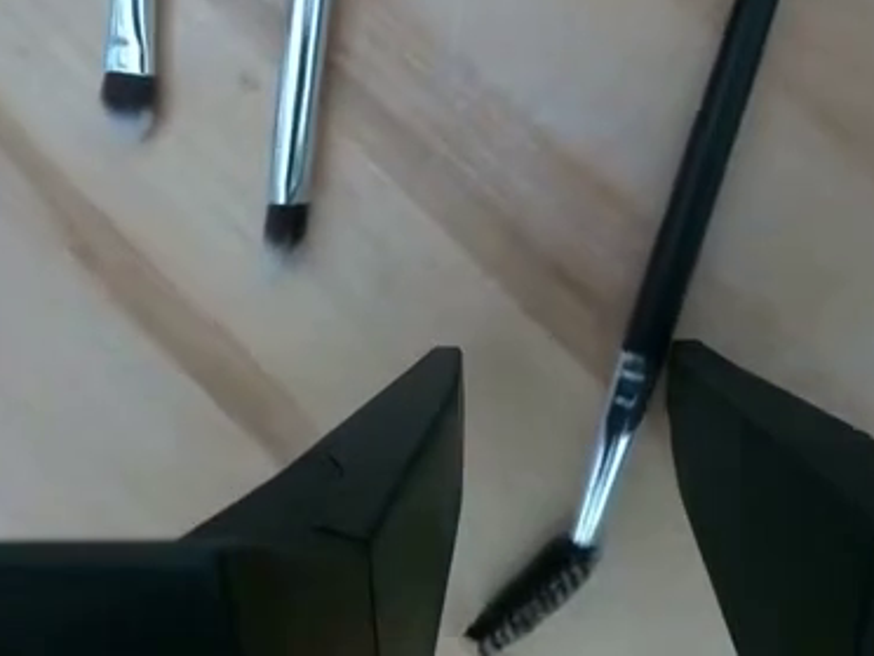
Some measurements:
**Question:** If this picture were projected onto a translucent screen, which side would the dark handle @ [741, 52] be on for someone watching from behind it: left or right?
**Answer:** left

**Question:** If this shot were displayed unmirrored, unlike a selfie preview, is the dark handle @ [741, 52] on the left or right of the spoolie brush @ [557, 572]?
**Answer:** right

